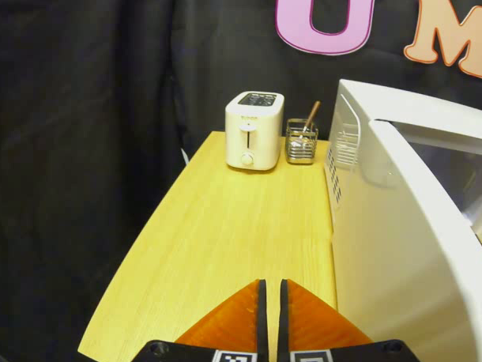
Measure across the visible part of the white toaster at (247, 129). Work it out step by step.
True size ≈ 12.5 cm
Edge pixels: (225, 128), (280, 132)
Apparent size = √((280 − 225)² + (132 − 128)²) = 55 px
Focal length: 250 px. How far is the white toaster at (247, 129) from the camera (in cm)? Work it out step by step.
Depth = focal length × true size ÷ apparent size = 250 × 12.5 ÷ 55 = 56.8 cm
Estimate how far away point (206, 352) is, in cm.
6.4
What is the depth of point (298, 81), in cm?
71.5
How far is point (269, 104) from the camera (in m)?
0.580
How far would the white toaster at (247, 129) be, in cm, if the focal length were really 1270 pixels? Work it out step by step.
Depth = focal length × true size ÷ apparent size = 1270 × 12.5 ÷ 55 = 288.6 cm
